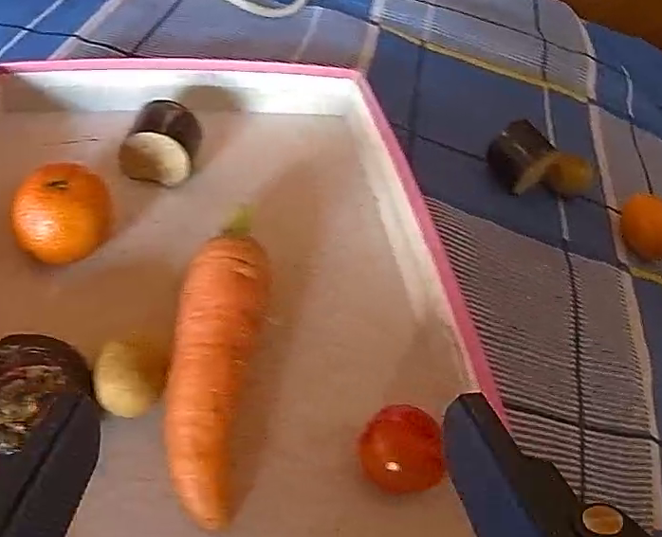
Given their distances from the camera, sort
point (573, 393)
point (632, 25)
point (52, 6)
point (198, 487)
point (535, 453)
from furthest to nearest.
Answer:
point (632, 25), point (52, 6), point (573, 393), point (535, 453), point (198, 487)

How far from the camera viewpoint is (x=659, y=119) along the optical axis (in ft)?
1.342

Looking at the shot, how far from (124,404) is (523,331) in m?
0.171

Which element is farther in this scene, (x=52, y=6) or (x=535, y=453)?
(x=52, y=6)

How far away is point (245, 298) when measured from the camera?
19.1 centimetres

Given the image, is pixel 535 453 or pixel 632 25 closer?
pixel 535 453

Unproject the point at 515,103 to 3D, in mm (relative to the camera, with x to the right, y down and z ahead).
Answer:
(127, -110, 372)

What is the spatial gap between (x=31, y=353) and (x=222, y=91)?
0.170 m

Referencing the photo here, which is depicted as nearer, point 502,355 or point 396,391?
point 396,391

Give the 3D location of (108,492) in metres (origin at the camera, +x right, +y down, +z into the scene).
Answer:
(-0.069, 0.072, 0.165)

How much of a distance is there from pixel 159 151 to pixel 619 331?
0.234 m

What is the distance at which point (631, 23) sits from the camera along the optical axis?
0.487 meters

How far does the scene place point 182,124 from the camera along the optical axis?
23.6 centimetres

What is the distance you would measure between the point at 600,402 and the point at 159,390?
0.606 ft

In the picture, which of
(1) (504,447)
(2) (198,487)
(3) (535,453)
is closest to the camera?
(1) (504,447)

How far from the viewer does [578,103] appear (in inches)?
15.37

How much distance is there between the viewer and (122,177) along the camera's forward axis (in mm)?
247

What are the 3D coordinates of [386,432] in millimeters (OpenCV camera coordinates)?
(18, 52, 180)

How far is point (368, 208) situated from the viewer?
10.59 inches

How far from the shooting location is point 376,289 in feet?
0.790

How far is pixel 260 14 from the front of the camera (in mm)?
360

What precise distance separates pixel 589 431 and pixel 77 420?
20.8 centimetres

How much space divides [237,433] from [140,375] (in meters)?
0.040
